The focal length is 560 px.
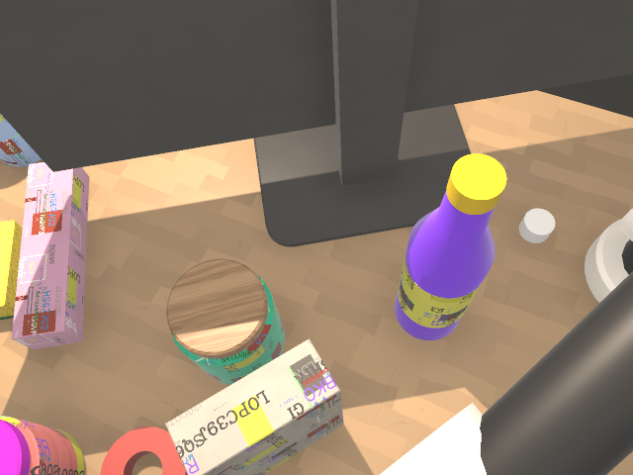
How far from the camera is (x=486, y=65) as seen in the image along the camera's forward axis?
476 mm

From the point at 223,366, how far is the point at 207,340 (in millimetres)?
29

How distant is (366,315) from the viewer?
0.514m

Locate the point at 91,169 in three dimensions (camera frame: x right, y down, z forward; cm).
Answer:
(-24.4, -7.3, 60.2)

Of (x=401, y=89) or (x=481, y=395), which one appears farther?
(x=481, y=395)

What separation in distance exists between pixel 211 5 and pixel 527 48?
26.4cm

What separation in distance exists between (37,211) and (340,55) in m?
0.337

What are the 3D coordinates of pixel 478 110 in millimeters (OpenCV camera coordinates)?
(177, -139, 607)

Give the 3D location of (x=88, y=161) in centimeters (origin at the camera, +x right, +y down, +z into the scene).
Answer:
(-20.7, -6.9, 50.5)

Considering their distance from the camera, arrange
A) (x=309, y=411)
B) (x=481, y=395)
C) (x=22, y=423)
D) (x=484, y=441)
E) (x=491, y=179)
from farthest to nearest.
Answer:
(x=481, y=395)
(x=22, y=423)
(x=309, y=411)
(x=491, y=179)
(x=484, y=441)

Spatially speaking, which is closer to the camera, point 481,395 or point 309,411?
point 309,411

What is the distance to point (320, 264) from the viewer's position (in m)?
0.539

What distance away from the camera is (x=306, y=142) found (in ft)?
1.935

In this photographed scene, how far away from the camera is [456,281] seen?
1.222 feet

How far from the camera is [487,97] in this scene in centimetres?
51.6

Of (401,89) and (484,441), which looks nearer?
(484,441)

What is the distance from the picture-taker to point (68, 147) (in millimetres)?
483

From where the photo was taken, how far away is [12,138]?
56.2 cm

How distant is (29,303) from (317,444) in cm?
28.5

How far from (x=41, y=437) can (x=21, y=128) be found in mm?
244

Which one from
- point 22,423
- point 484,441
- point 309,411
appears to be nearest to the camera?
point 484,441

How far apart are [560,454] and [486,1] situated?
0.317m

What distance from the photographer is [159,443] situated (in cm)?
45.8
